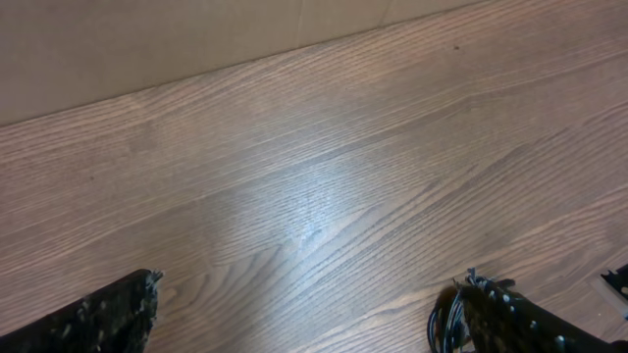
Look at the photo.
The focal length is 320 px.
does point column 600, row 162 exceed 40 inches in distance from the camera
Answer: nope
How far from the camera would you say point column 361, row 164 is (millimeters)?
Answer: Around 448 millimeters.
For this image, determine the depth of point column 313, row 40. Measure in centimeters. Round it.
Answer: Maybe 47 centimeters.
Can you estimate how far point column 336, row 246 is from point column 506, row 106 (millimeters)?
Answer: About 361 millimeters.
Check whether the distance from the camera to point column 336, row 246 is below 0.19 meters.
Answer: nope
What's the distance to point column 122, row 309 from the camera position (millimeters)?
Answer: The depth is 78 millimeters.
